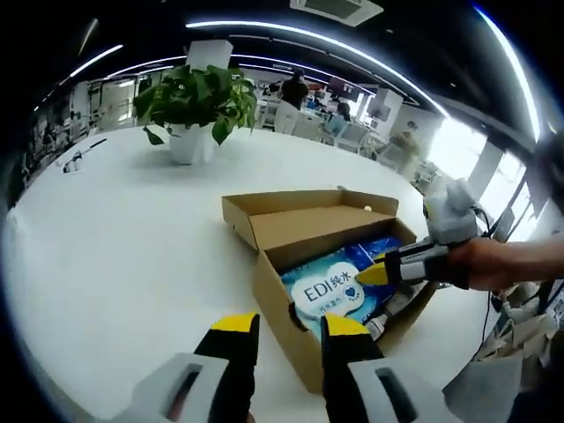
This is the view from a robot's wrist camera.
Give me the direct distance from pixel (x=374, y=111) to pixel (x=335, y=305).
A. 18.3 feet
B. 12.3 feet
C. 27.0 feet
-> B
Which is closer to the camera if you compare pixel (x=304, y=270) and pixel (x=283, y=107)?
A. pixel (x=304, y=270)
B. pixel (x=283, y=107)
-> A
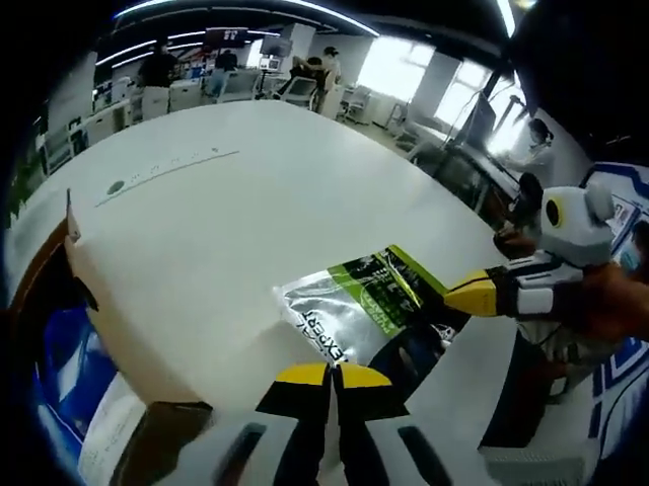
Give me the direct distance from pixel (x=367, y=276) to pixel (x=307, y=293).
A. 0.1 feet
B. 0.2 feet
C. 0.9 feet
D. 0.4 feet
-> B
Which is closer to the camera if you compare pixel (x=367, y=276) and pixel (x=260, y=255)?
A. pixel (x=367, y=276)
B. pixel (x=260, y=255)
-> A
